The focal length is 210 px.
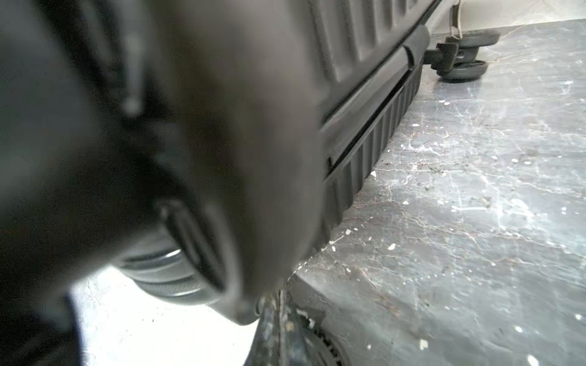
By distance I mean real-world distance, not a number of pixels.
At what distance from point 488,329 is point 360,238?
0.089 metres

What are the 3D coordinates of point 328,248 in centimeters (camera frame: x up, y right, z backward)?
(-5.6, 4.0, -18.6)

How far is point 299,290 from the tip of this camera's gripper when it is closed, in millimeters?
85

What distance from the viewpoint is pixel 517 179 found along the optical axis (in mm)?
174

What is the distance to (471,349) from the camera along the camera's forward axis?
122mm

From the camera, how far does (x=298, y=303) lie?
16.6 centimetres

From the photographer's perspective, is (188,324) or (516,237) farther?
(188,324)

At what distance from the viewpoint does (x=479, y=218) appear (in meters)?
0.164

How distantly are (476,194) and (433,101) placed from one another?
0.144m

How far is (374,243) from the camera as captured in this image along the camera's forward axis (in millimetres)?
177

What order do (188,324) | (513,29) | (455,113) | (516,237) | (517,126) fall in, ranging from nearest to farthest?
(516,237)
(188,324)
(517,126)
(455,113)
(513,29)

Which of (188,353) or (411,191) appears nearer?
(188,353)

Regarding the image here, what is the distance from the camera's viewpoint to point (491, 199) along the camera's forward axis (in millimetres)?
170

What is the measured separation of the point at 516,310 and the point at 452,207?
0.239ft

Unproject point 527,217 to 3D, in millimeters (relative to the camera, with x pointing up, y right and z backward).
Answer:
(-24, 184, -155)

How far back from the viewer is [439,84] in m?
0.285

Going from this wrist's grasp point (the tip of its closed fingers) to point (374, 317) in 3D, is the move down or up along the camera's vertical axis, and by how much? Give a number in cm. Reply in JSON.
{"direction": "down", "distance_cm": 3.8}

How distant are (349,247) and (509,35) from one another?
40.2cm

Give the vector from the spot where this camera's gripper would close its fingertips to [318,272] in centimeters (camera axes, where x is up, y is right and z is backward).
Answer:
(-2.1, 2.9, -8.1)

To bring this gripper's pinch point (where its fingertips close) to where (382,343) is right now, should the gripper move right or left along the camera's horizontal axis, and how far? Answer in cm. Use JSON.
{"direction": "right", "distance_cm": 6.4}

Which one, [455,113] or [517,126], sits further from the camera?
[455,113]

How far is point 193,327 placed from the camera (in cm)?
18.0

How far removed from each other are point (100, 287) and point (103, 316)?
0.042m

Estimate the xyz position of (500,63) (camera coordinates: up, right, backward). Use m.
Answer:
(0.149, 0.290, -0.274)

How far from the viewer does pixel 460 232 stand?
162 mm

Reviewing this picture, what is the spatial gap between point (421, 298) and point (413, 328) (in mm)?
20

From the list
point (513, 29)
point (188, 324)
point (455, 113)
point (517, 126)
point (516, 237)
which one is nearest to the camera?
point (516, 237)
